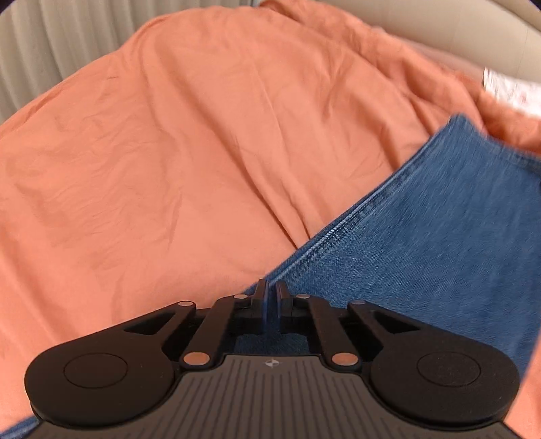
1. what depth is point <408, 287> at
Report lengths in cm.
roughly 15.2 cm
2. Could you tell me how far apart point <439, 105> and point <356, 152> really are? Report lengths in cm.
roughly 15.2 cm
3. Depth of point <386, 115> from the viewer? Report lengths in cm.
roughly 22.4 cm
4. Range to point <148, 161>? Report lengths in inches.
roughly 8.1 in
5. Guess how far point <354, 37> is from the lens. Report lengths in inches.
roughly 11.4 in
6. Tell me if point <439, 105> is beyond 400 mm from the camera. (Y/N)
N
